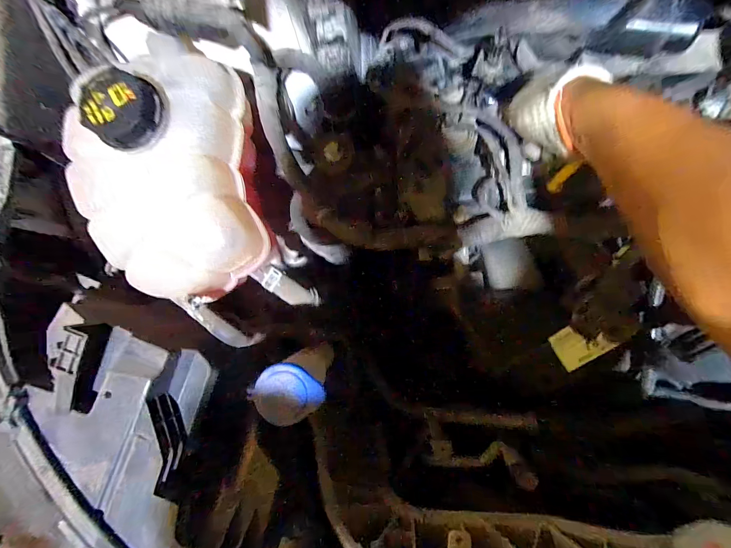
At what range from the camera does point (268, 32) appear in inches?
14.73

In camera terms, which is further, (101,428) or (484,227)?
(484,227)

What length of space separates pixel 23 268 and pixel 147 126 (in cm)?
19.9

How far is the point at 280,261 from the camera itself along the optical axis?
57.4 cm

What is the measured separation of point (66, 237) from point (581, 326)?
0.549 meters

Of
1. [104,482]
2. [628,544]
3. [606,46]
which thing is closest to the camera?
[104,482]

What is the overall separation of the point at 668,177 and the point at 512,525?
325 millimetres

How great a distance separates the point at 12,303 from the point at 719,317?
530mm

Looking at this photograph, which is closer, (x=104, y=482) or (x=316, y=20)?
(x=104, y=482)

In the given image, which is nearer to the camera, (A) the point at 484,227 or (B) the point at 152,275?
(B) the point at 152,275

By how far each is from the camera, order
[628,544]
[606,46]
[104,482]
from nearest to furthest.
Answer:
[104,482]
[628,544]
[606,46]

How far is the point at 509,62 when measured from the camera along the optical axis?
0.378 m

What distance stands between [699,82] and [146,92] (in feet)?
1.883

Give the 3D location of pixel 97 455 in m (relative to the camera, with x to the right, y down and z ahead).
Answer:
(-0.215, 0.146, 0.269)

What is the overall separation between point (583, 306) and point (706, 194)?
0.525 feet

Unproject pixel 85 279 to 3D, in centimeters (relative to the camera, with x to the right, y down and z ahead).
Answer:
(-32.1, 0.7, 38.4)

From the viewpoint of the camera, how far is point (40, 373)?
277 mm

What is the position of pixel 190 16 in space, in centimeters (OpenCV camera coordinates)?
(-14.8, -21.8, 28.3)

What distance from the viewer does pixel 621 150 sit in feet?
0.779

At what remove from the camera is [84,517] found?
0.262 m

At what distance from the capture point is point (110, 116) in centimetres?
26.4

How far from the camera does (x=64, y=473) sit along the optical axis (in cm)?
26.8

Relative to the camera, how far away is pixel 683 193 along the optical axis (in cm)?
19.7
